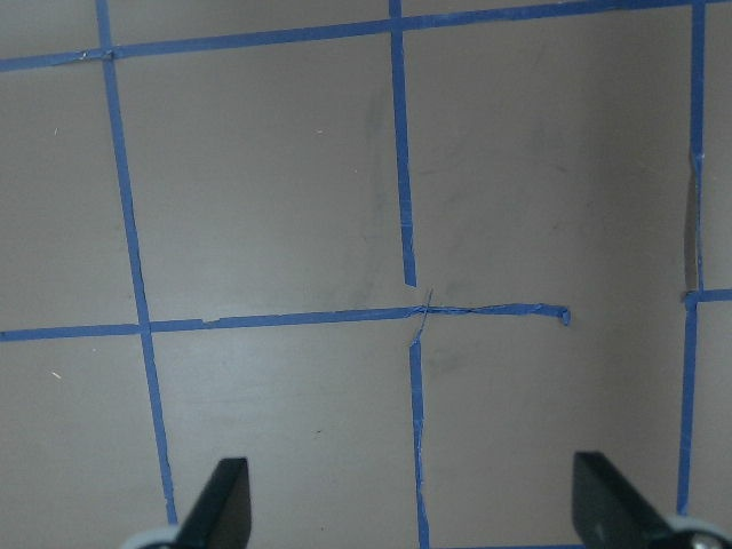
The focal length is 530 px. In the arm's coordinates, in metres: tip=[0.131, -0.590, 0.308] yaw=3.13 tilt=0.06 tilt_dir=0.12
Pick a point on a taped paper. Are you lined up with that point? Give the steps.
Taped paper: pixel (413, 309)
Going straight down, the gripper lands at: (404, 302)
Gap right in the picture ≈ 0.008 m
Gap up in the picture ≈ -0.006 m
Picture right, in the arm's axes = (cos(yaw), sin(yaw)) = (cos(3.13), sin(3.13)) = (-1.000, 0.012)
Picture up, in the arm's axes = (-sin(yaw), cos(yaw)) = (-0.012, -1.000)
Move = gap right * picture right + gap up * picture up = 0.008 * (-1.000, 0.012) + (-0.006) * (-0.012, -1.000) = (-0.008, 0.006) m
Goal = tip + move = (0.131, -0.590) + (-0.008, 0.006) = (0.123, -0.584) m
Distance to move = sqrt((-0.008)^2 + 0.006^2) = 0.010 m
Lined up (within 0.02 m)? 0.010 < 0.02, so yes
